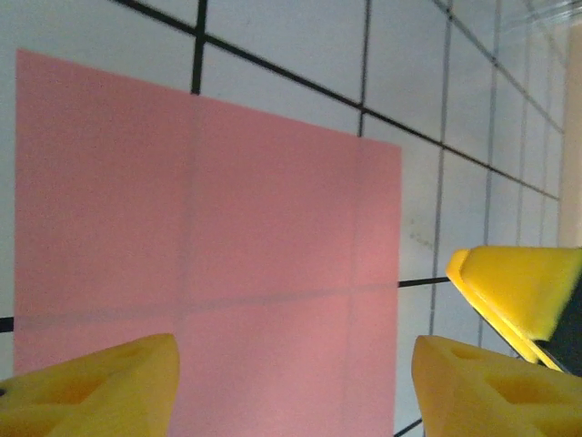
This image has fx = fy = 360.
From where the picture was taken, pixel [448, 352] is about 3.1 in away.
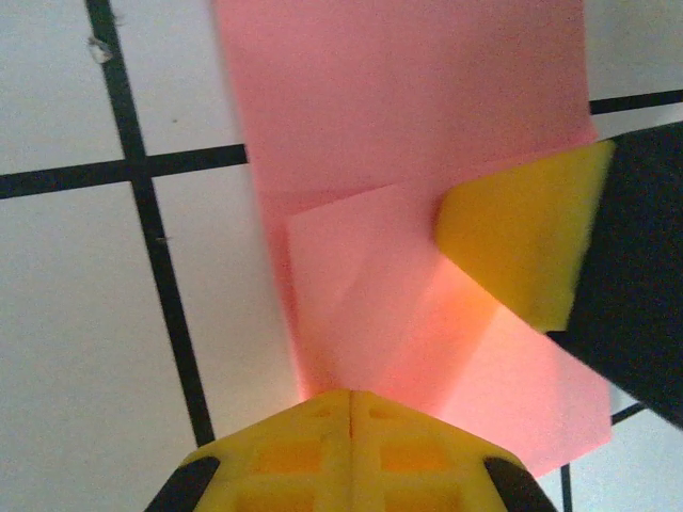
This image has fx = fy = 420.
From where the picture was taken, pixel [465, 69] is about 4.0 in away.
